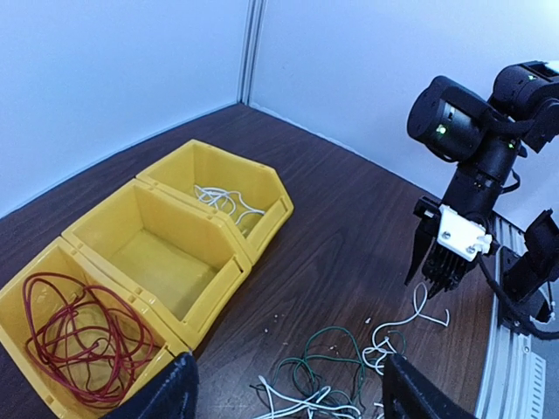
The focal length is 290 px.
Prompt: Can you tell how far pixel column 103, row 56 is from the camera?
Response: The range from the camera to pixel column 103, row 56 is 0.388 m.

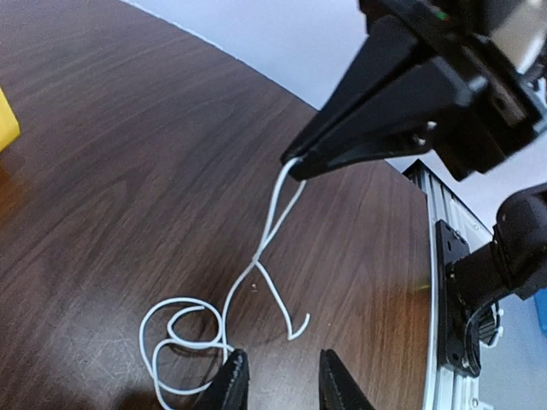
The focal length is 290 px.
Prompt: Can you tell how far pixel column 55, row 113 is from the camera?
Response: The range from the camera to pixel column 55, row 113 is 0.170 m.

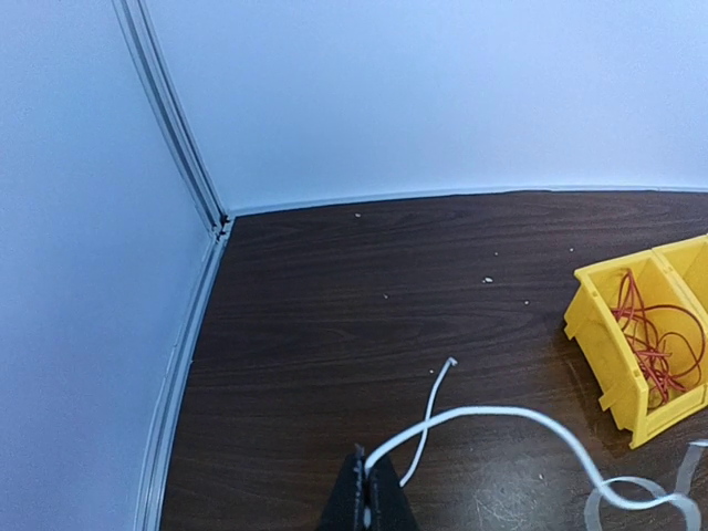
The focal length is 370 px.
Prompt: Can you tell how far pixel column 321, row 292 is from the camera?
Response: The range from the camera to pixel column 321, row 292 is 0.455 m.

